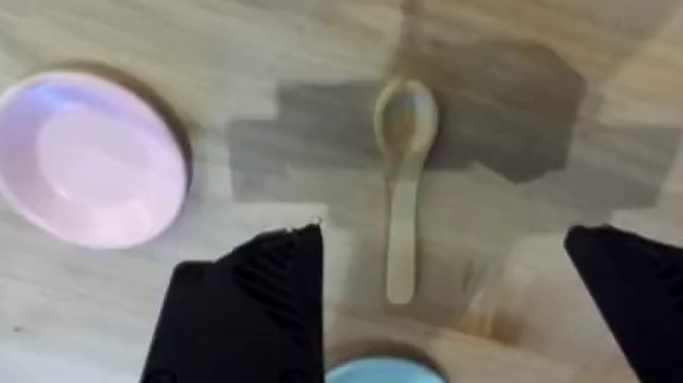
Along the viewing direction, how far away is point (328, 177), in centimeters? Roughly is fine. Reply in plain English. Relative to the camera, point (328, 177) sits at a depth of 23 centimeters.
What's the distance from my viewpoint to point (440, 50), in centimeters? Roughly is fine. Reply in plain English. The depth of point (440, 50) is 20 centimeters.
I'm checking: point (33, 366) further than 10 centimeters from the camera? Yes
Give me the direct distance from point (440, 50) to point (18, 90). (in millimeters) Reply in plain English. A straight line from point (440, 50) to point (18, 90) would be 159 millimeters long.
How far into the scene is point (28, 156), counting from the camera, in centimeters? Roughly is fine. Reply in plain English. Point (28, 156) lies at roughly 22 centimeters from the camera.
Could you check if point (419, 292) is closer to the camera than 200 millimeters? No
